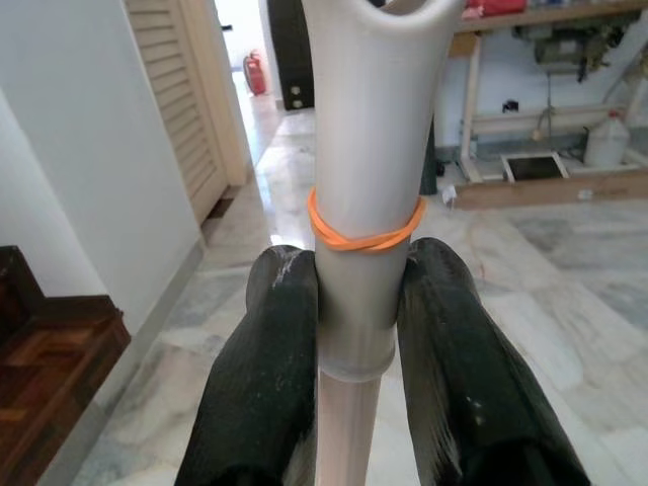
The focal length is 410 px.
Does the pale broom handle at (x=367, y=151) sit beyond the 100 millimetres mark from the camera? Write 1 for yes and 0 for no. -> 0
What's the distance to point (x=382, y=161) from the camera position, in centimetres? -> Approximately 7.0 centimetres.
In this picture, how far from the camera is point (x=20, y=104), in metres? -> 0.821 metres.
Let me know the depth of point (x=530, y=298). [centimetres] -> About 115.8 centimetres from the camera.
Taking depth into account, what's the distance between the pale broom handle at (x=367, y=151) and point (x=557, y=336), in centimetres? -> Somewhere around 114.3 centimetres.
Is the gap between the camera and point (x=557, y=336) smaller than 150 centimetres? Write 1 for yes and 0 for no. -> 1
